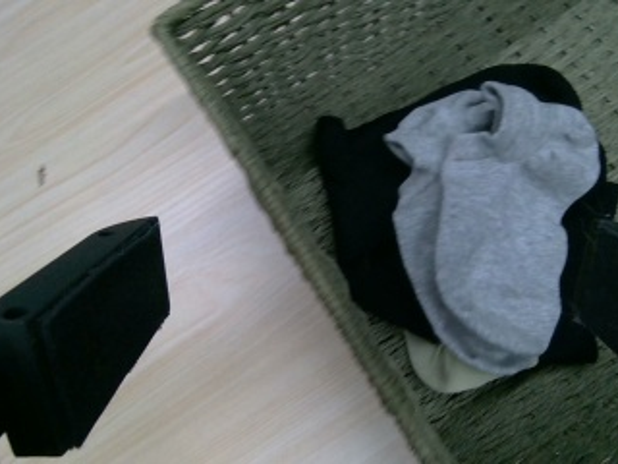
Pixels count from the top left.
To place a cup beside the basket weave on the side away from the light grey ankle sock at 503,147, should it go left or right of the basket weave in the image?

Left.

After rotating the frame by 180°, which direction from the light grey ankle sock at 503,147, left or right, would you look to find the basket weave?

Right.

